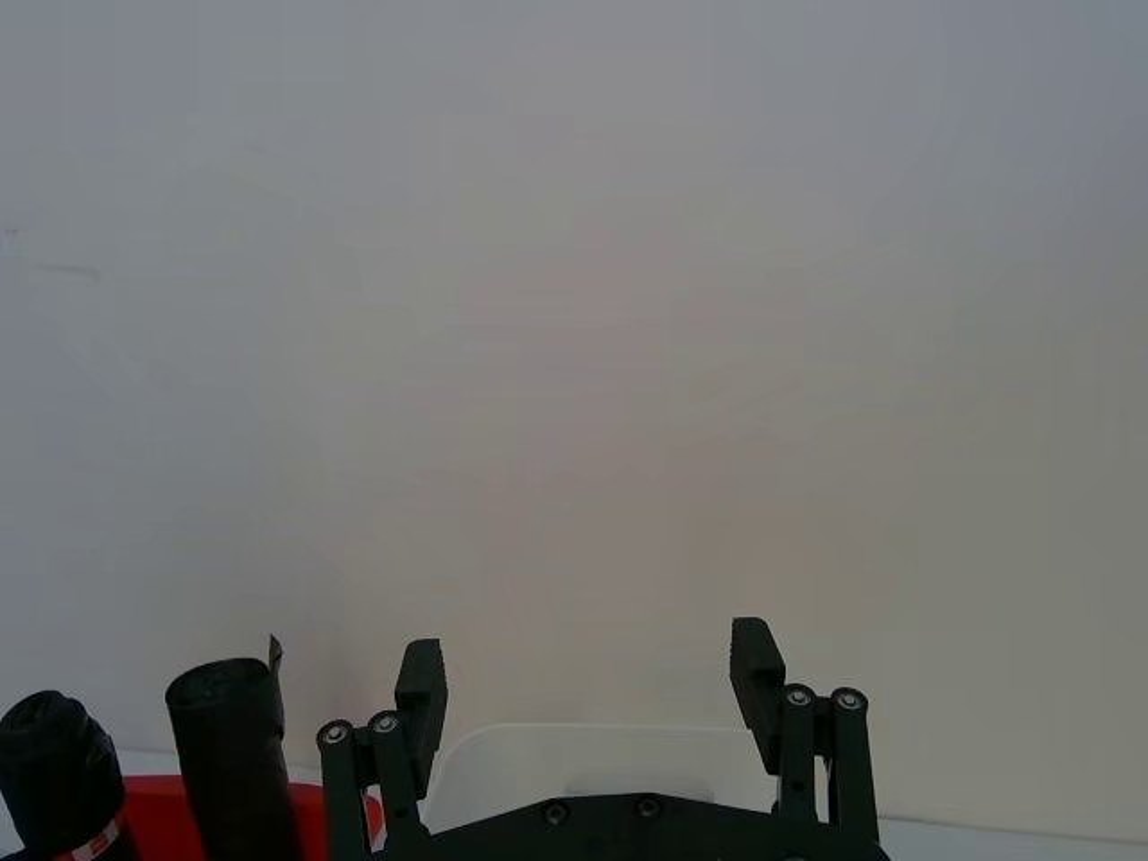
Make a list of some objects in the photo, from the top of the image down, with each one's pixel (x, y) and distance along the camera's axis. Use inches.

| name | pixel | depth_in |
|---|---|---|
| black cylindrical tube | [226, 716] | 12.8 |
| black cylindrical tube | [61, 784] | 12.6 |
| red plastic container | [158, 815] | 15.9 |

